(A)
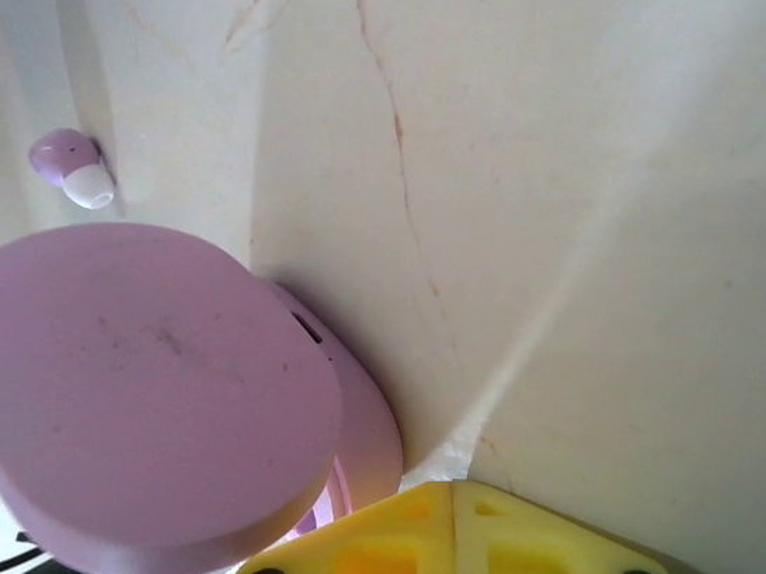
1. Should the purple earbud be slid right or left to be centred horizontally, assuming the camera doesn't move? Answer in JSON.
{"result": "right"}
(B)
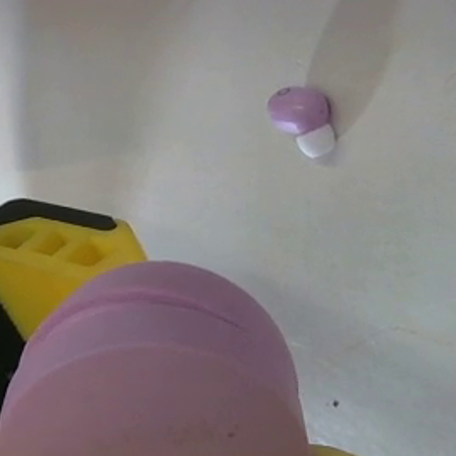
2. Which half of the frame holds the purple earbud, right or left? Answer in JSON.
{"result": "right"}
